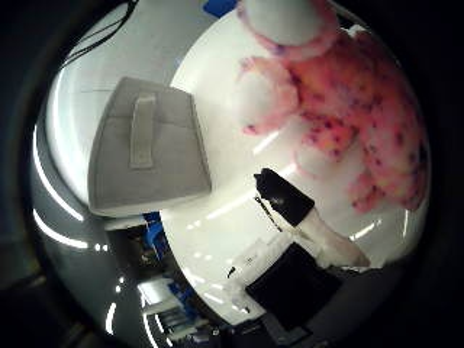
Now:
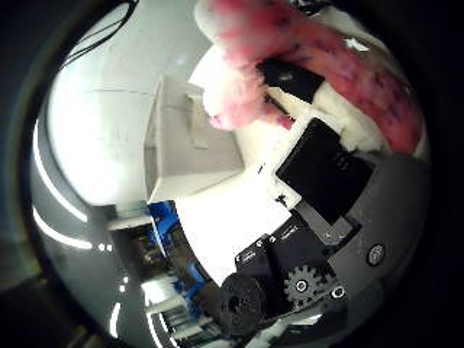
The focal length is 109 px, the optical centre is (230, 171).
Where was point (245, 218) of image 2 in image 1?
[216, 248]
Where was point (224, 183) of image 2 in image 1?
[194, 203]
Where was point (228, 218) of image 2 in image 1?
[200, 242]
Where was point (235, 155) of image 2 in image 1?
[198, 174]
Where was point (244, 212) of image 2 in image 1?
[214, 242]
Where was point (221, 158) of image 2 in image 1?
[171, 181]
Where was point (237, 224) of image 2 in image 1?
[208, 251]
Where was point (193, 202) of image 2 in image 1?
[171, 215]
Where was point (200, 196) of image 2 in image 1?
[176, 211]
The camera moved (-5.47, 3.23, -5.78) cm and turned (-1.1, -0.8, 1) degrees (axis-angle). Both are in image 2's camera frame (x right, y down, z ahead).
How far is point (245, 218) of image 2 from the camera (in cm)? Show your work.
Match in image 1: (216, 248)
Lens distortion: too large to triangulate
Depth ≈ 23.0 cm
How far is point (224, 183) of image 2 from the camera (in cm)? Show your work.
Match in image 1: (194, 203)
Lens distortion: small
Corrected for the turn = (194, 203) rotated by (1.1, 0.8, -1) degrees = (196, 201)
Disparity in x = 196 - 224 = -28 px
Pixels from centre = 196 - 230 = -34 px
Depth = (focal length · move right - pixels from centre · move ahead) / disparity = (109 · (-5.47) - (-34) · (-5.78)) / (-28) = (-596.23 - 196.52) / (-28) = -792.75 / (-28) = 28.3 cm
